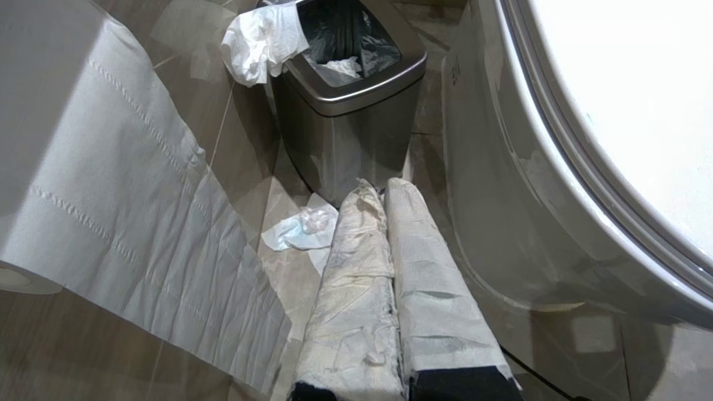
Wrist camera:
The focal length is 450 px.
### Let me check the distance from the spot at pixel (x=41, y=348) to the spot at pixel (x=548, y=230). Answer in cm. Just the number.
44.0

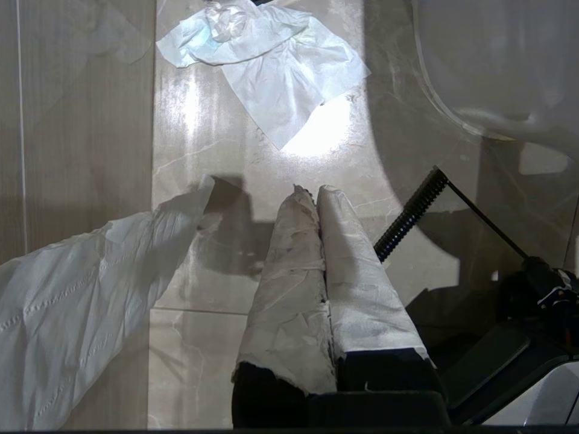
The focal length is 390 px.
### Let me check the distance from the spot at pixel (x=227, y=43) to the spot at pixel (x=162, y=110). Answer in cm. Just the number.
12.5

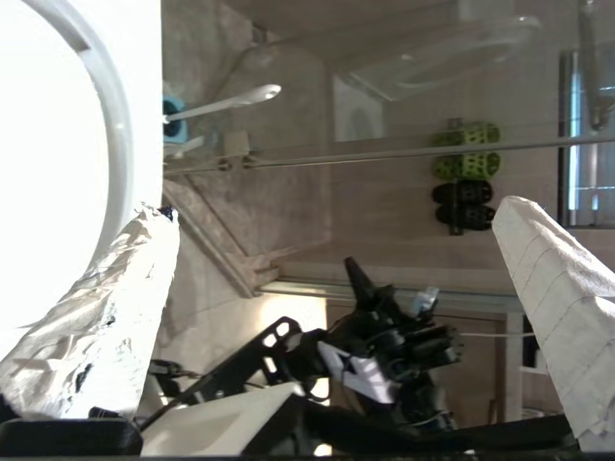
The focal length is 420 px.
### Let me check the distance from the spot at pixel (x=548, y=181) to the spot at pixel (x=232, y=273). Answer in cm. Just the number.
112.9

